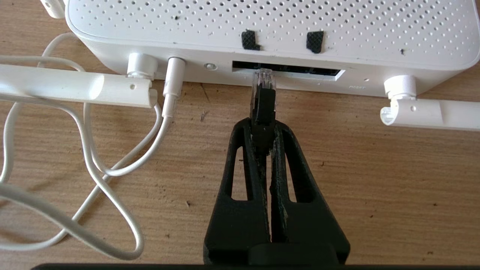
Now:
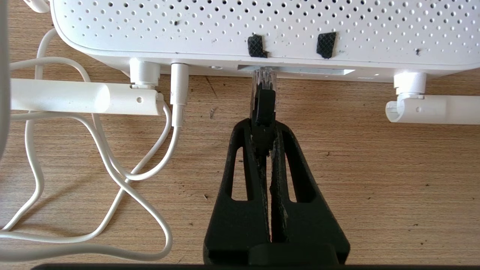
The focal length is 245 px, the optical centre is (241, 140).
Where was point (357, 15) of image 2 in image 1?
[342, 19]
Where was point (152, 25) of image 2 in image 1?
[154, 19]
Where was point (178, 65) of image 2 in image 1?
[175, 59]
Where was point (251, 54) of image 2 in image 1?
[244, 47]
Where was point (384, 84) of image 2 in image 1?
[374, 98]
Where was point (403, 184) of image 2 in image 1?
[408, 202]
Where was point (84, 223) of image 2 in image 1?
[44, 227]
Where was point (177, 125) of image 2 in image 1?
[168, 114]
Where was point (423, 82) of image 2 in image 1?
[414, 85]
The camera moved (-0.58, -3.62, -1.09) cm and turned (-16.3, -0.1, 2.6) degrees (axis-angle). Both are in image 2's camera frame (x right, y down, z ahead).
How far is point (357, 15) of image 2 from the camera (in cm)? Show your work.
Match in image 1: (342, 19)
Lens distortion: small
Without the rotation = (342, 19) rotated by (16.3, 0.1, -2.6) degrees = (356, -91)
Shift in y = -91 − 15 = -106 px
Pixels from centre = -91 − 140 = -231 px
Depth = (focal length × move down − pixels from centre × move ahead) ÷ shift = (245 × (-3.62) − (-231) × (-1.09)) ÷ (-106) = (-886.9 − 251.79) ÷ (-106) = -1138.69 ÷ (-106) = 10.7 cm
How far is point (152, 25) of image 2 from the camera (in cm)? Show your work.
Match in image 1: (154, 19)
Lens distortion: small
Without the rotation = (154, 19) rotated by (16.3, 0.1, -2.6) degrees = (128, -79)
Shift in y = -79 − 25 = -104 px
Pixels from centre = -79 − 140 = -219 px
Depth = (focal length × move down − pixels from centre × move ahead) ÷ shift = (245 × (-3.62) − (-219) × (-1.09)) ÷ (-104) = (-886.9 − 238.71) ÷ (-104) = -1125.61 ÷ (-104) = 10.8 cm
